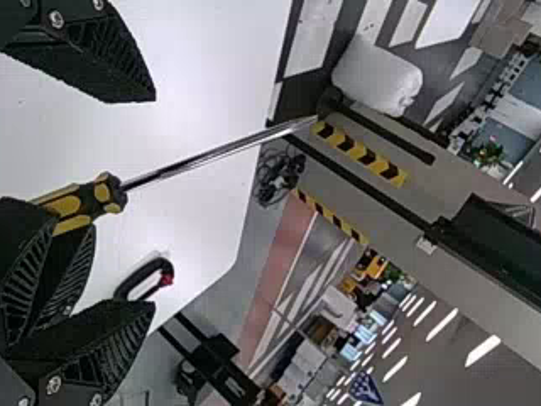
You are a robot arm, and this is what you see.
[request] the depth at pixel (442, 278)?
(a) 4.19 meters
(b) 2.59 meters
(c) 1.59 meters
(d) 6.80 meters
[reply] (b) 2.59 meters
[request] Find the distance between pixel (41, 151) and the camera.
(a) 0.07 meters
(b) 0.22 meters
(c) 0.13 meters
(d) 0.38 meters
[reply] (d) 0.38 meters
[request] distance camera pixel (222, 97)
(a) 0.54 meters
(b) 0.26 meters
[reply] (a) 0.54 meters
[request] Report the depth difference of pixel (230, 313) with respect to pixel (362, 148).
(a) 1.57 meters
(b) 4.88 meters
(c) 0.89 meters
(d) 2.77 meters
[reply] (a) 1.57 meters
[request] Pixel (442, 278) and pixel (183, 354): distance?
(a) 1.20 meters
(b) 1.83 meters
(c) 2.78 meters
[reply] (b) 1.83 meters
[request] i need the depth for pixel (183, 354)
(a) 3.63 meters
(b) 2.08 meters
[reply] (b) 2.08 meters
[request] distance camera pixel (403, 21)
(a) 12.92 meters
(b) 27.01 meters
(c) 6.18 meters
(d) 2.96 meters
[reply] (d) 2.96 meters
[request] Between pixel (230, 313) and pixel (222, 97), what's the distance?
(a) 2.01 meters
(b) 3.96 meters
[reply] (b) 3.96 meters
